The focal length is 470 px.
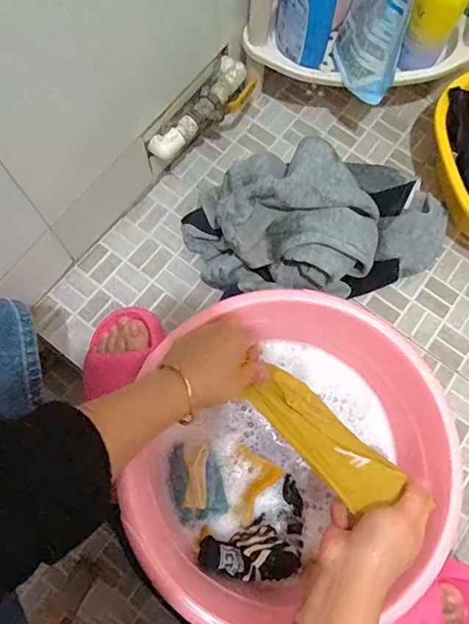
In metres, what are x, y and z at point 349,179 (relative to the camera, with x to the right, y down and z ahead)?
(0.129, -0.149, 0.527)

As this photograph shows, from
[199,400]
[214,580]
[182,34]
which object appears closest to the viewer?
[199,400]

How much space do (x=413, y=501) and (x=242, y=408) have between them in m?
0.23

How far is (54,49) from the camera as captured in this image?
0.41m

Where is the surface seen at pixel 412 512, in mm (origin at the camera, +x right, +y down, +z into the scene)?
(151, 170, 398)

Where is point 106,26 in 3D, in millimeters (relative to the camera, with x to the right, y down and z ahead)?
(-118, -265, 436)

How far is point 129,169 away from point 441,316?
0.47 meters

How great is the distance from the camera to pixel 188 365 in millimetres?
442

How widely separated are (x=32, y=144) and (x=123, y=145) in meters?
0.13

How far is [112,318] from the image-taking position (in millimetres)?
573

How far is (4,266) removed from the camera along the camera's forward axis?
0.54 metres

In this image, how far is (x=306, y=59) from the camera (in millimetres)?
607

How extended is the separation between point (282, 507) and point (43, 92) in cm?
49.7

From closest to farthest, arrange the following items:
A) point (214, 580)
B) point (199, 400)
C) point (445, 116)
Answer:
point (199, 400) < point (214, 580) < point (445, 116)

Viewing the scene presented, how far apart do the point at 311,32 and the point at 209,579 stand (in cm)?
63.5

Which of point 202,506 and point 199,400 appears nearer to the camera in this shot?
point 199,400

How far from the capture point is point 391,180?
0.60 metres

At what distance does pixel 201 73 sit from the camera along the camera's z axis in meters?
0.61

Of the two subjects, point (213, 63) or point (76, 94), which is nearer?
point (76, 94)

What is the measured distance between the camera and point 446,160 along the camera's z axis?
60.3cm

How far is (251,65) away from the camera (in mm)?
649

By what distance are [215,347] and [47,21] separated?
308 mm
